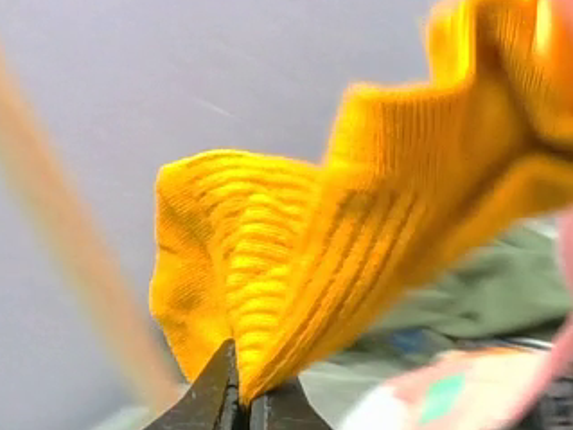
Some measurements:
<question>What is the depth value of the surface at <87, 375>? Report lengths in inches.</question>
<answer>Roughly 21.6 in</answer>
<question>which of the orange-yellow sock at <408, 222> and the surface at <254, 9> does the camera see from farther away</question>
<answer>The surface at <254, 9></answer>
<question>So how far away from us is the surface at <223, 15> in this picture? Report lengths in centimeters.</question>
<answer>Roughly 51.0 cm</answer>
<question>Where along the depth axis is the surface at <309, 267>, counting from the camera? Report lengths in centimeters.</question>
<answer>Roughly 12.4 cm</answer>
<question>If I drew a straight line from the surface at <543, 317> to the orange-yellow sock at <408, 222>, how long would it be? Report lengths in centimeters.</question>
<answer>Roughly 34.9 cm</answer>
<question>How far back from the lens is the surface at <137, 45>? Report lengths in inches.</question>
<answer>Roughly 19.0 in</answer>
